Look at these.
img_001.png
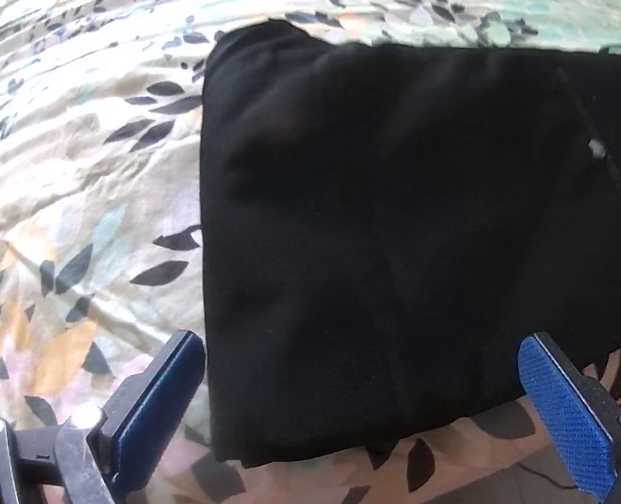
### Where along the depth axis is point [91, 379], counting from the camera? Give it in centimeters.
15.8 cm

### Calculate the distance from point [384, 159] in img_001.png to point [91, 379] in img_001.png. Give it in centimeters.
17.3 cm

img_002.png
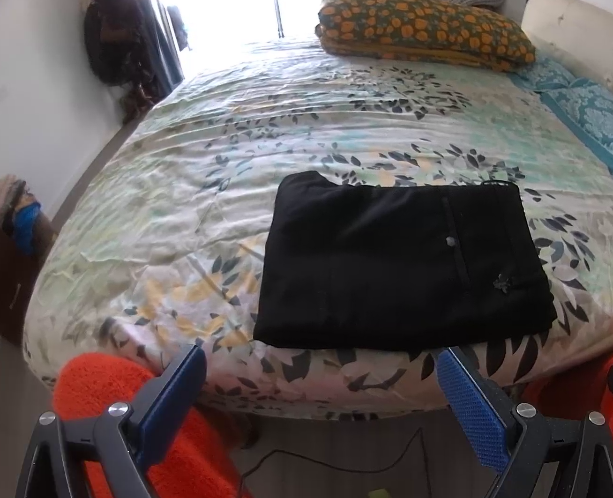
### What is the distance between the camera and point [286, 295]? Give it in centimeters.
27.0 cm

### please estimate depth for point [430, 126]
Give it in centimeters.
57.4 cm

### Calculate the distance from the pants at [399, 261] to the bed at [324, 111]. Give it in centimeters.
47.7 cm

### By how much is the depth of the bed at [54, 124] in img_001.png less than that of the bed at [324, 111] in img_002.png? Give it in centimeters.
36.1 cm

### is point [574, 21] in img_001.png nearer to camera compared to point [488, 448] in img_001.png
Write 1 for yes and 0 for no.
0

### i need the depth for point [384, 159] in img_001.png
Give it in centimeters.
16.0 cm

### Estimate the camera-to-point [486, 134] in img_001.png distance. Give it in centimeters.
16.1 cm

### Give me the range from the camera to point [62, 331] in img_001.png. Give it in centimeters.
17.0 cm

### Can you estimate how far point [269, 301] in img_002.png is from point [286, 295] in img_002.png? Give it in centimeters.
1.7 cm

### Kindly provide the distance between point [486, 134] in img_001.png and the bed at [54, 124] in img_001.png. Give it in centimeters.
32.3 cm

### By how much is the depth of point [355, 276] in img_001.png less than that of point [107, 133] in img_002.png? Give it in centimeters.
177.9 cm

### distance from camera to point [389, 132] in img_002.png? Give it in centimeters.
55.3 cm

